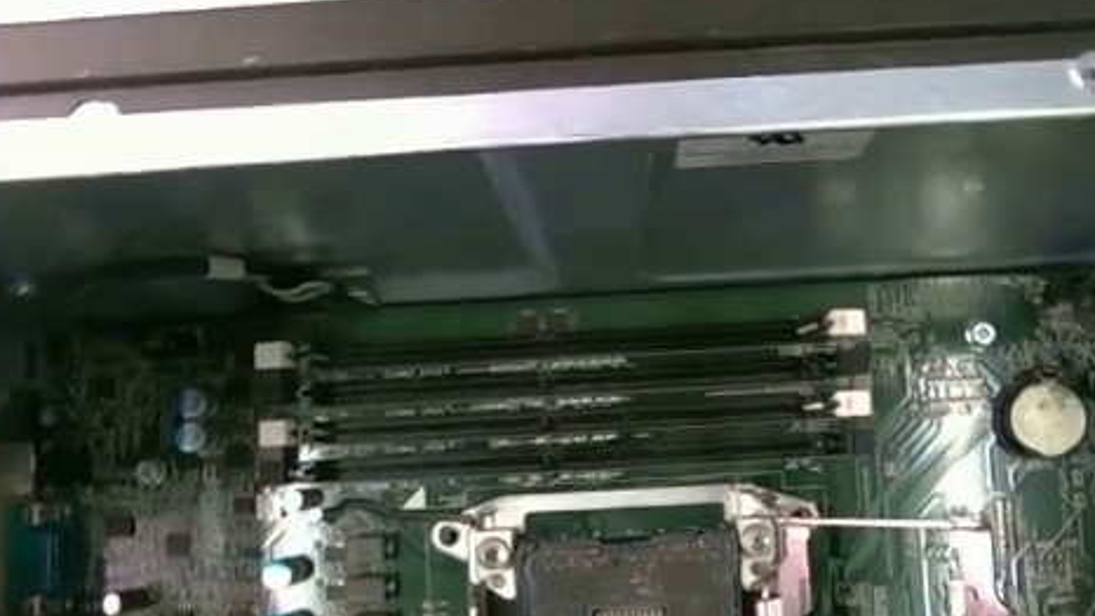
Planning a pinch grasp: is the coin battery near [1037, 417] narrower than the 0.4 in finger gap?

No

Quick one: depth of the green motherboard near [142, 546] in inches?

10.0

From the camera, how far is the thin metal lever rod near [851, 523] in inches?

9.7

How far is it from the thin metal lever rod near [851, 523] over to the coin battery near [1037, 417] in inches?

2.2

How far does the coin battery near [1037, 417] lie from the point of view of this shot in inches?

9.6

